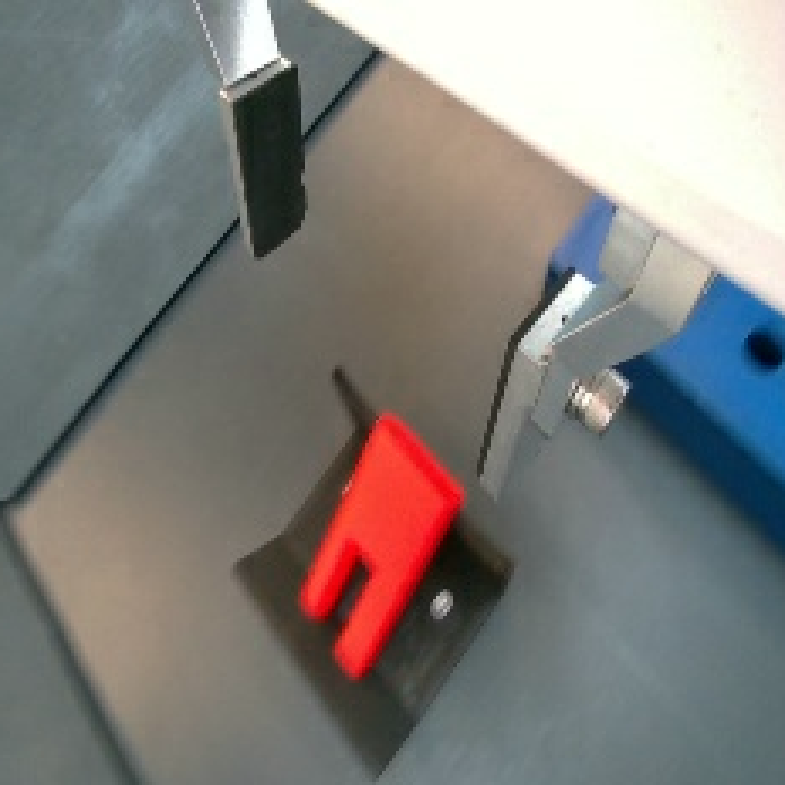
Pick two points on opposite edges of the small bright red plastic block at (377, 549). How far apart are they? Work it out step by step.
True span ~ 5.7 cm
Edge pixels: (328, 525), (422, 572)
Span in the image = sqrt((422 - 328)**2 + (572 - 525)**2) = 105 px
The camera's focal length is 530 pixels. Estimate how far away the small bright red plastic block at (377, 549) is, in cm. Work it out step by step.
Depth = focal length * true span / span in the image = 530 * 5.7 / 105 = 28.8 cm
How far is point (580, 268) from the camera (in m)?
0.297
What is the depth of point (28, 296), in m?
0.375
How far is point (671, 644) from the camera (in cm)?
28.7
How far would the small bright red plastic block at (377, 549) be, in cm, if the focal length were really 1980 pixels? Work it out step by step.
Depth = focal length * true span / span in the image = 1980 * 5.7 / 105 = 107.5 cm
